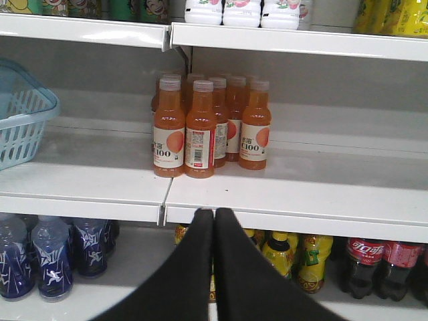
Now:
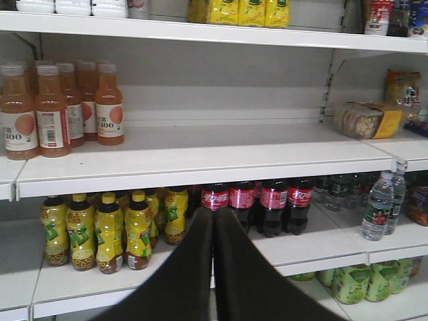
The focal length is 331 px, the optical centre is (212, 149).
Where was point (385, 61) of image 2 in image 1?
out of view
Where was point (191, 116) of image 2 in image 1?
[341, 142]
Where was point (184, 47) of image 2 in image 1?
[344, 62]
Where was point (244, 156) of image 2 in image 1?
[423, 206]
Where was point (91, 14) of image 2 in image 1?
[259, 25]
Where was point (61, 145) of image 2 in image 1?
[206, 166]
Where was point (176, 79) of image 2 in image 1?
[329, 98]
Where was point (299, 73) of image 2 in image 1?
out of view
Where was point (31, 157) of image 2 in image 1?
[175, 175]
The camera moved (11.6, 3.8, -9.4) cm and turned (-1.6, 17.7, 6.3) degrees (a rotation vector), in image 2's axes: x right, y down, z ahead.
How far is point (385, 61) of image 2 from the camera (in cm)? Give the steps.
In image 1: out of view, so can't triangulate
Depth ≈ 115.3 cm
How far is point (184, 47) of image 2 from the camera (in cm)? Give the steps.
In image 1: (344, 62)
Lens distortion: small
Without the rotation = (344, 62) rotated by (1.6, -17.7, -6.3) degrees = (226, 50)
Disparity in x = 226 - 184 = 42 px
Pixels from centre = 226 - 212 = 14 px
Depth = (focal length · move right - pixels from centre · move ahead) / disparity = (331 · 11.6 - 14 · (-9.4)) / 42 = (3839.6 - (-131.6)) / 42 = 3971.2 / 42 = 94.6 cm
